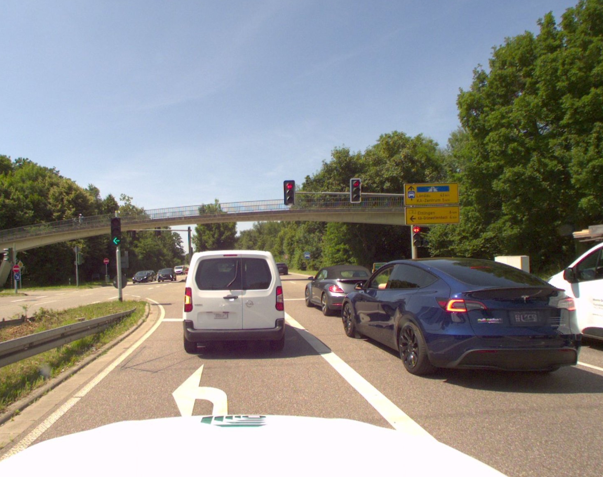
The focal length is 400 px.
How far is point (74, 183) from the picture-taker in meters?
55.5

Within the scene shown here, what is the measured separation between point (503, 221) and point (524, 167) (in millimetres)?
4081

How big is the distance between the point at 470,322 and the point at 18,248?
161 feet

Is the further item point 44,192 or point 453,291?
point 44,192

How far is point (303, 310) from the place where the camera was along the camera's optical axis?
13.3m

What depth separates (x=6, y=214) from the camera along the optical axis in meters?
45.0

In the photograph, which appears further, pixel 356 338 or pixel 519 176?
pixel 519 176

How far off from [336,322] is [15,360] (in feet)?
24.8

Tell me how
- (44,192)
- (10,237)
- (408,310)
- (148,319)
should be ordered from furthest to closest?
(44,192)
(10,237)
(148,319)
(408,310)

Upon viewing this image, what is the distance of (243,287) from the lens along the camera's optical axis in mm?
6683

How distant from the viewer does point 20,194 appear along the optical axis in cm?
5048

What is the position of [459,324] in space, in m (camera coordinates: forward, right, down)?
(5.19, 1.83, 1.03)

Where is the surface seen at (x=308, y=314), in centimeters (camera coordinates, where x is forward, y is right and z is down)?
(1236, 10, 230)

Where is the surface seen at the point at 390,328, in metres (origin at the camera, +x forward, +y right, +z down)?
(6.59, 1.32, 1.40)

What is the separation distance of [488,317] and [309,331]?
4572mm

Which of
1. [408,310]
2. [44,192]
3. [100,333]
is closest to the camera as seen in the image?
[408,310]

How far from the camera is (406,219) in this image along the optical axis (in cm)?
2380

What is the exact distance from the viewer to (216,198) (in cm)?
5835

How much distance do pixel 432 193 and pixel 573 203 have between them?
247 inches

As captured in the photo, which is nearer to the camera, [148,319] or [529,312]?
[529,312]

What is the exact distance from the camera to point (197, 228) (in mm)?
47559

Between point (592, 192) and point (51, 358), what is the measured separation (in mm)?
23405

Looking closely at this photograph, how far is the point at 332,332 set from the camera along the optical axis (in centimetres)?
900
